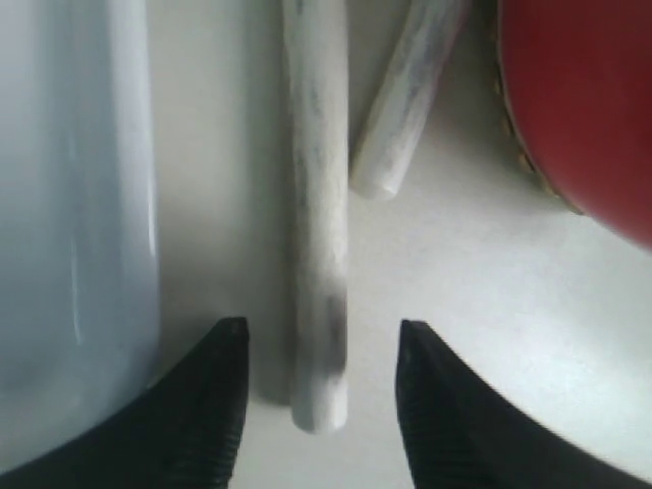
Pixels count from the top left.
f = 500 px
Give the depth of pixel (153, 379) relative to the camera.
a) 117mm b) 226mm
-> a)
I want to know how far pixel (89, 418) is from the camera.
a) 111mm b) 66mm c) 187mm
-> a)
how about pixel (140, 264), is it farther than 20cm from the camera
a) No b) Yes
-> a)
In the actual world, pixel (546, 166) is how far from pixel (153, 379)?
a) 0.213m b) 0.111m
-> b)
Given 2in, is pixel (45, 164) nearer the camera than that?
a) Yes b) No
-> b)
